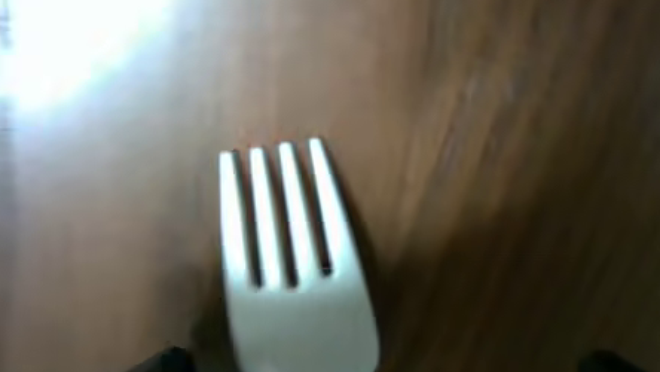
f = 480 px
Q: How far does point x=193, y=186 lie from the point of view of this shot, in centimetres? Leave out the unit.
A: 9.1
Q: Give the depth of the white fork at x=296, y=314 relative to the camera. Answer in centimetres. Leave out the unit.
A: 9.3
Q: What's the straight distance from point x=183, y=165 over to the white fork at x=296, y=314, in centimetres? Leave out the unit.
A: 3.5
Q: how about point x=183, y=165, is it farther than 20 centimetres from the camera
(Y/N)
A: N
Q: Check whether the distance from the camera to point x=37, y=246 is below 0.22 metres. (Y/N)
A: Y
